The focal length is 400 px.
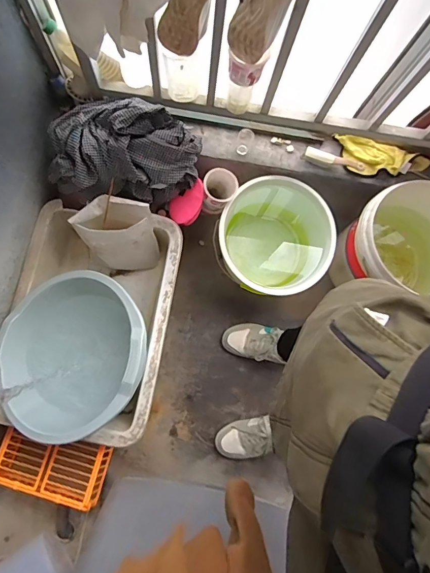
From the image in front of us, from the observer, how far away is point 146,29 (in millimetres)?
659

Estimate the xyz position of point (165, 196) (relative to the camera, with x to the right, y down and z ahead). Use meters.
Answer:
(-0.136, -0.254, 1.051)

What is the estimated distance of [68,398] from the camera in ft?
3.32

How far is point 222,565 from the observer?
1.770 feet

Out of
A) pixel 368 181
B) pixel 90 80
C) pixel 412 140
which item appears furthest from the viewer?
pixel 368 181

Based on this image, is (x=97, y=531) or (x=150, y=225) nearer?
(x=97, y=531)

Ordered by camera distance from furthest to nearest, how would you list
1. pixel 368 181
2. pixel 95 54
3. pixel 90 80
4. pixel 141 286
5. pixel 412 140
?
pixel 141 286 → pixel 368 181 → pixel 412 140 → pixel 90 80 → pixel 95 54

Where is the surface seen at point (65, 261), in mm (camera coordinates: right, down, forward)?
(-436, -82, 1134)

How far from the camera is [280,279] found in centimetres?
120.8

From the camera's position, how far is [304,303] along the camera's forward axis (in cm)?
126.4

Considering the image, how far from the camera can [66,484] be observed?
1051 mm

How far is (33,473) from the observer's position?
42.26 inches

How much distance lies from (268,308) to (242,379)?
0.23 m

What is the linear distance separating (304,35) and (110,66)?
1.428 feet

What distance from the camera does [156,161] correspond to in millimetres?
895

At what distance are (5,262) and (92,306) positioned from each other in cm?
24.4

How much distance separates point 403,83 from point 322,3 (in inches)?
10.30

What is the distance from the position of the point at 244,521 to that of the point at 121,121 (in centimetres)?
76.3

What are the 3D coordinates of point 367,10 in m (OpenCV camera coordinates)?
(0.264, -0.481, 0.643)

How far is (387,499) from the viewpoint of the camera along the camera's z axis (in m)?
0.31

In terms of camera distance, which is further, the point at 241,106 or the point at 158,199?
the point at 158,199

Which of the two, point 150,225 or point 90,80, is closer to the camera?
point 90,80

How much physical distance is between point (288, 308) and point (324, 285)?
0.13m
